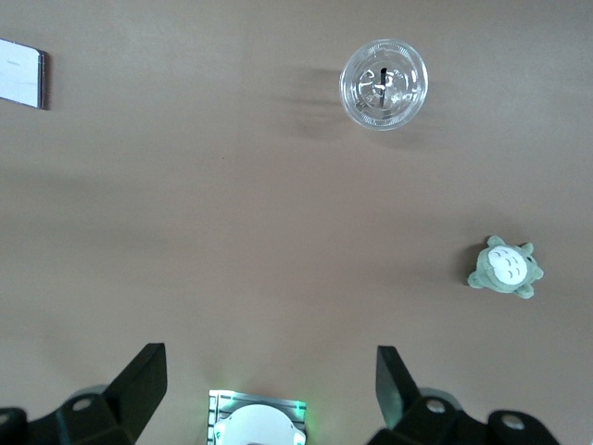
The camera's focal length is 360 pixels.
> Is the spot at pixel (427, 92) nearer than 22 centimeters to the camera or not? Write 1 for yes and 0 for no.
0
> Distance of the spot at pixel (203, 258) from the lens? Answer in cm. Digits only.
63.5
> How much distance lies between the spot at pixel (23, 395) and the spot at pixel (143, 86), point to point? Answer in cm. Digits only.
69.2
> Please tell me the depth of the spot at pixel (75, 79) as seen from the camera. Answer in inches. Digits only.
21.9
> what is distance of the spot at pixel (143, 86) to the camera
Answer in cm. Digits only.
55.5
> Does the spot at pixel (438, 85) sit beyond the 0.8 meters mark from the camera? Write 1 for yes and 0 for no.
0
